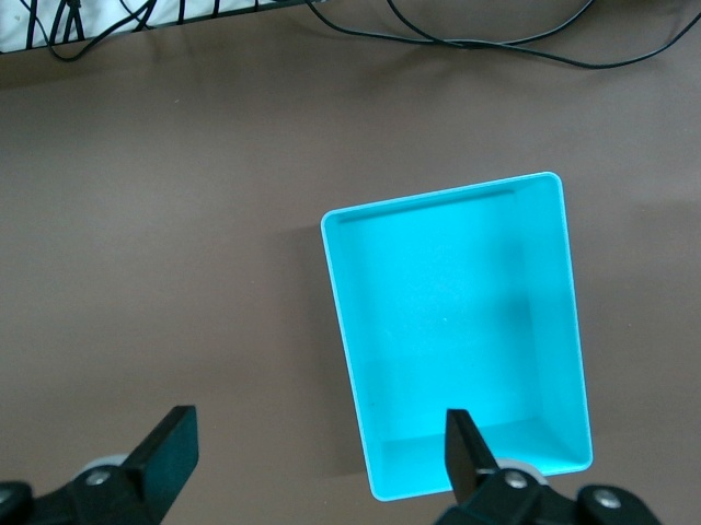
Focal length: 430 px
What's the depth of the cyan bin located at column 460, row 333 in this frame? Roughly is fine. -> 533 millimeters
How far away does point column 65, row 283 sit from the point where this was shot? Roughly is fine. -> 538 millimeters
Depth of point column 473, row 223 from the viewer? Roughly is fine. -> 517 millimeters
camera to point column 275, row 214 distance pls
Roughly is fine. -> 522 millimeters
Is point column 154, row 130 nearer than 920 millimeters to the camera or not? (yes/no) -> yes
